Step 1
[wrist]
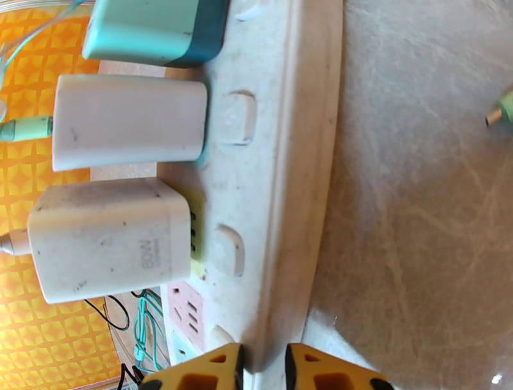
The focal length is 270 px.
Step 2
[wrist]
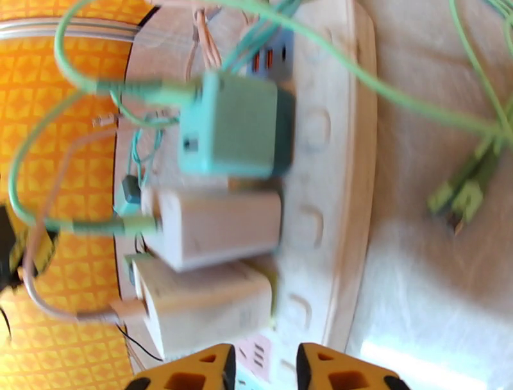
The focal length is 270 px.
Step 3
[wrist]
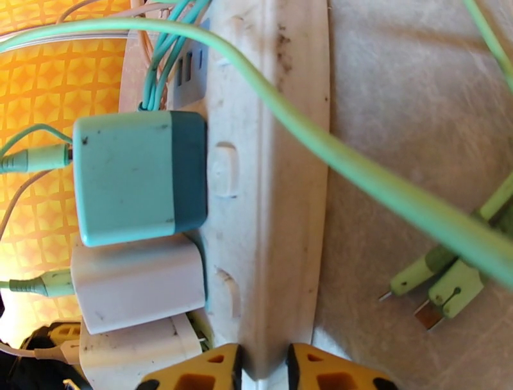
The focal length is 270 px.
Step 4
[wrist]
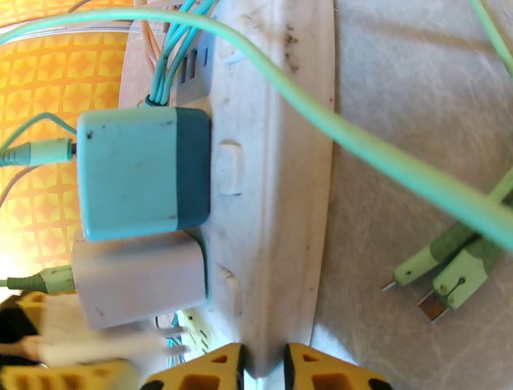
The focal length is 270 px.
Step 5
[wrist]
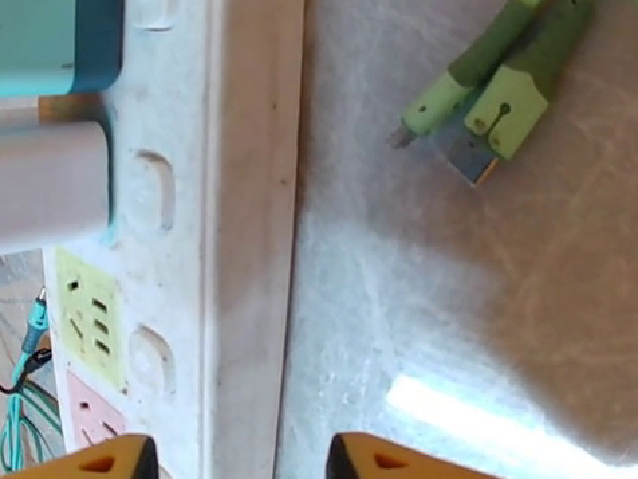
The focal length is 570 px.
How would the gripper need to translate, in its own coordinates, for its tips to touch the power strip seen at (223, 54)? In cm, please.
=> left by 0.6, up by 5.4, forward by 4.4
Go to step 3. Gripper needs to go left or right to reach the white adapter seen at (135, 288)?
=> left
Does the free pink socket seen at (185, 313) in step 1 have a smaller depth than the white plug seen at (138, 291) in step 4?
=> no
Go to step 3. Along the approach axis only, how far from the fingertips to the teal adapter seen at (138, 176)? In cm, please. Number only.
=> 1.3
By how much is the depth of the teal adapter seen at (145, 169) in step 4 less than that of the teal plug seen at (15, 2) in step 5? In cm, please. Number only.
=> 2.9
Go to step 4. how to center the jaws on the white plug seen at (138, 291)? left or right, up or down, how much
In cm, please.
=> left by 4.5, up by 2.3
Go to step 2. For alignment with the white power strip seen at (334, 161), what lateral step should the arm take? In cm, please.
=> right by 2.6
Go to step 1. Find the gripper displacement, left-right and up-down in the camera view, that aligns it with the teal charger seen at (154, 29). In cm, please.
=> left by 3.5, up by 10.4
